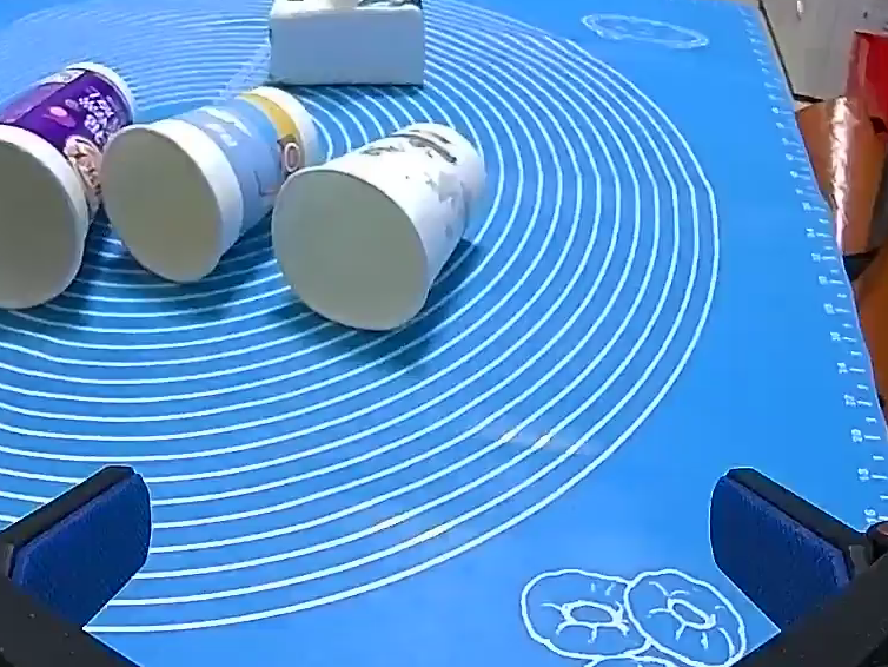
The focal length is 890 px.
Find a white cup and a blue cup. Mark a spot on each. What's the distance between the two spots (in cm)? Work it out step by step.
White cup: pixel (376, 224), depth ≈ 31.5 cm
Blue cup: pixel (199, 183), depth ≈ 33.5 cm
Gap in the image plane ≈ 7.3 cm
Depth gap = 33.5 − 31.5 = 2.0 cm
Straight-line distance = √(gap in the image plane² + depth gap²) = √(7.3² + 2.0²) = 7.6 cm
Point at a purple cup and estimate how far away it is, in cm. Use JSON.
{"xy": [17, 200], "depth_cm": 31.7}
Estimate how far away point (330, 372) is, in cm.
32.6
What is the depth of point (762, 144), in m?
0.480
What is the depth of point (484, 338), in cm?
34.4
